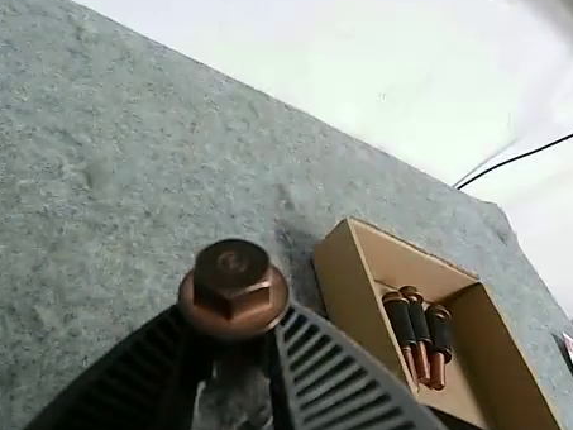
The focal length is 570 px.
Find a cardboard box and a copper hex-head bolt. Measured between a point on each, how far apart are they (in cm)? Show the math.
Cardboard box: at (491, 391), depth ~ 40.2 cm
Copper hex-head bolt: at (233, 296), depth ~ 11.0 cm
Offset across the image ~ 19.9 cm
Depth offset = 40.2 - 11.0 = 29.2 cm
Straight-line distance = sqrt(offset across the image**2 + depth offset**2) = sqrt(19.9**2 + 29.2**2) = 35.3 cm
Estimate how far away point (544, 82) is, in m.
0.652
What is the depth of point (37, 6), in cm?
35.8
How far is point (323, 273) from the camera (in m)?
0.358
